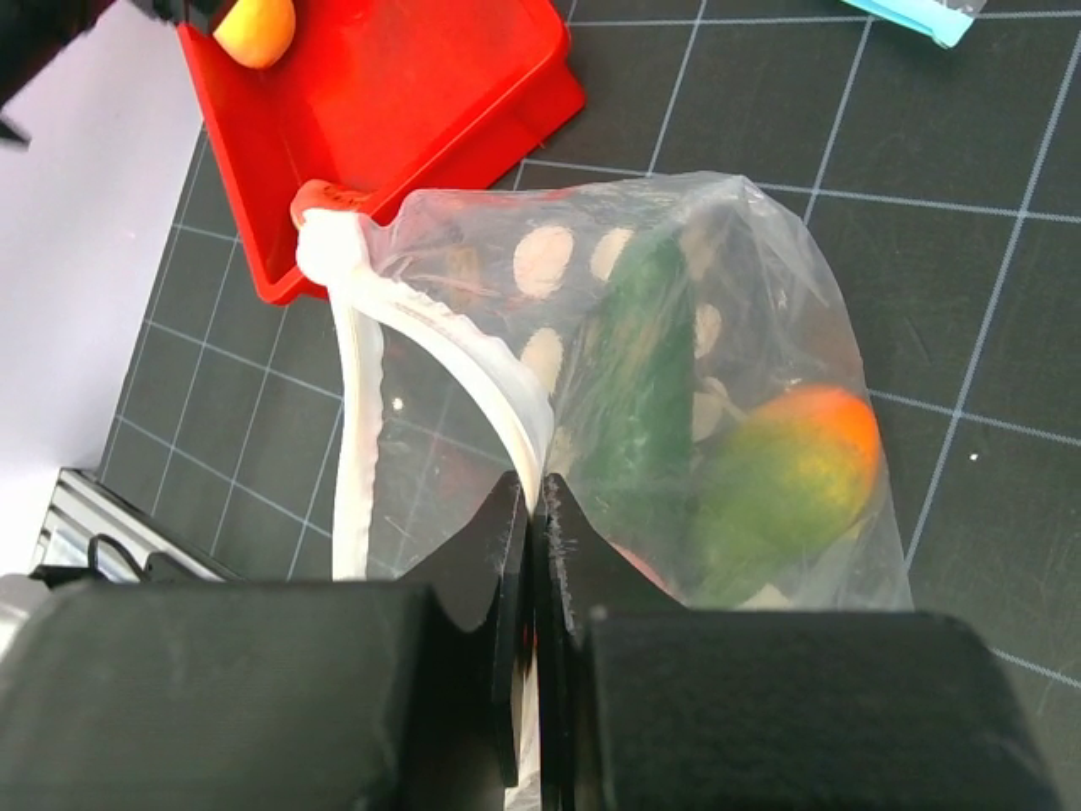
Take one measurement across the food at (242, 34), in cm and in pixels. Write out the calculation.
Real size ≈ 6.9 cm
Edges: (213, 34), (293, 34)
Apparent size = 293 − 213 = 80 px
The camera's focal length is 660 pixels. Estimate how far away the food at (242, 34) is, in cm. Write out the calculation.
Depth = focal length × real size ÷ apparent size = 660 × 6.9 ÷ 80 = 56.9 cm
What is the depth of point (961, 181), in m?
0.352
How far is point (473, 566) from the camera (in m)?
0.088
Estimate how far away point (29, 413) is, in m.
0.697
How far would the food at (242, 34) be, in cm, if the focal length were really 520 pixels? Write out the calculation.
Depth = focal length × real size ÷ apparent size = 520 × 6.9 ÷ 80 = 44.9 cm
